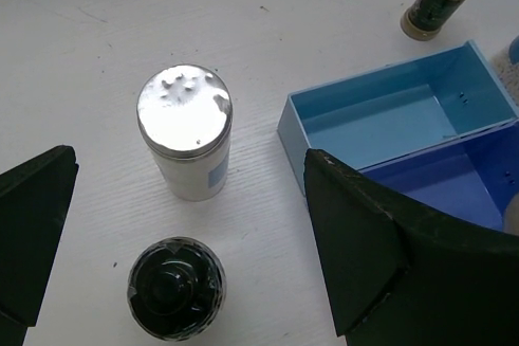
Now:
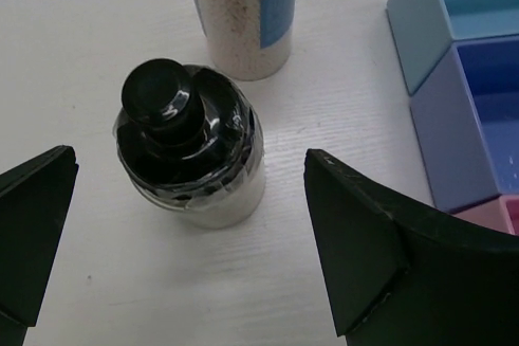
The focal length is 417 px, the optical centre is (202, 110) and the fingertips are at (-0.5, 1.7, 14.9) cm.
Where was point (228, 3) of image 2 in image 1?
[187, 178]
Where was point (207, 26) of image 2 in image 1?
[170, 181]
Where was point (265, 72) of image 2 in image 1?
[211, 194]
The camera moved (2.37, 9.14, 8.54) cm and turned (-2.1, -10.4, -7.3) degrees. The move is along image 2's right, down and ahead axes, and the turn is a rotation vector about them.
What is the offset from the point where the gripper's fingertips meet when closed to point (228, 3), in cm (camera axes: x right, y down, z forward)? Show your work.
Same point in image 1: (187, 178)
Lens distortion: small
Corrected for the turn = (187, 178) rotated by (2.1, 10.4, 7.3) degrees = (255, 165)
Shift in y = 165 - 3 = 162 px
Pixels from centre = 165 - 110 = 55 px
Depth = (focal length × move down - pixels from centre × move ahead) / shift = (417 × 9.14 - 55 × 8.54) / 162 = (3811.38 - 469.7) / 162 = 3341.68 / 162 = 20.6 cm
Right of the camera = (x - centre x) × depth / focal length = (228 - 202) × 20.6 / 417 = 1.3 cm
Down from the camera = (y - centre y) × depth / focal length = (3 - 110) × 20.6 / 417 = -5.3 cm
From the fingertips = (right, down, depth) - fingertips = (1.3, -5.3, 20.6) - (-0.5, 1.7, 14.9) = (1.8, -7.0, 5.7) cm
Is that point where the fingertips would close? no
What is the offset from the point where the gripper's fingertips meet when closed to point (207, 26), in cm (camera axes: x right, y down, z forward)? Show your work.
Same point in image 1: (170, 181)
Lens distortion: small
Corrected for the turn = (170, 181) rotated by (2.1, 10.4, 7.3) degrees = (238, 166)
Shift in y = 166 - 26 = 140 px
Pixels from centre = 166 - 110 = 56 px
Depth = (focal length × move down - pixels from centre × move ahead) / shift = (417 × 9.14 - 56 × 8.54) / 140 = (3811.38 - 478.24) / 140 = 3333.14 / 140 = 23.8 cm
Right of the camera = (x - centre x) × depth / focal length = (207 - 202) × 23.8 / 417 = 0.3 cm
Down from the camera = (y - centre y) × depth / focal length = (26 - 110) × 23.8 / 417 = -4.8 cm
From the fingertips = (right, down, depth) - fingertips = (0.3, -4.8, 23.8) - (-0.5, 1.7, 14.9) = (0.8, -6.5, 8.9) cm
Is that point where the fingertips would close? no
